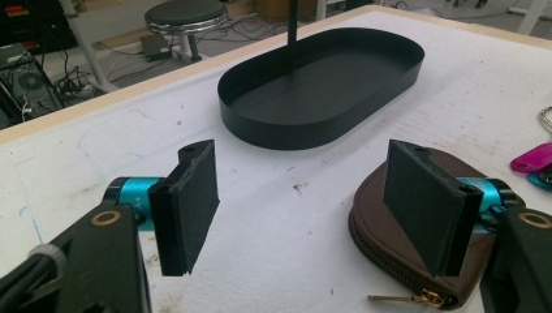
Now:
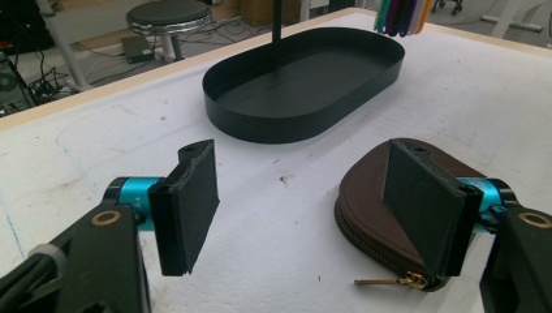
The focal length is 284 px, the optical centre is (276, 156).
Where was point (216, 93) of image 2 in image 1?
[230, 98]
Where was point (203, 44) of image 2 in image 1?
[220, 42]
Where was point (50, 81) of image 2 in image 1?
[73, 80]
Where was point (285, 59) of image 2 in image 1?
[301, 61]
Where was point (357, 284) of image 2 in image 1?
[370, 300]
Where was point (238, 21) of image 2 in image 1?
[255, 18]
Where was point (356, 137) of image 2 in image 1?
[372, 144]
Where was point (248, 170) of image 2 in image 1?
[261, 177]
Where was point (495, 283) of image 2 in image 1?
on the gripper
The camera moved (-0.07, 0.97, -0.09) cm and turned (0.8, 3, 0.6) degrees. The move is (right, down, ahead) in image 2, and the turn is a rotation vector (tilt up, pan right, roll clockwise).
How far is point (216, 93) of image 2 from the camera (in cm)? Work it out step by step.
Match in image 1: (230, 98)
Lens distortion: small
Without the rotation = (230, 98) rotated by (-0.8, -3, -0.6) degrees = (214, 102)
Shift in y = 102 - 93 = 9 px, too small to triangulate
Depth by eye ≈ 33.5 cm
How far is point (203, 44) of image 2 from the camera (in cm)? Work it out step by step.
Match in image 1: (220, 42)
Lens distortion: small
Without the rotation = (220, 42) rotated by (-0.8, -3, -0.6) degrees = (204, 46)
Shift in y = 46 - 44 = 2 px, too small to triangulate
Depth by eye ≈ 216.1 cm
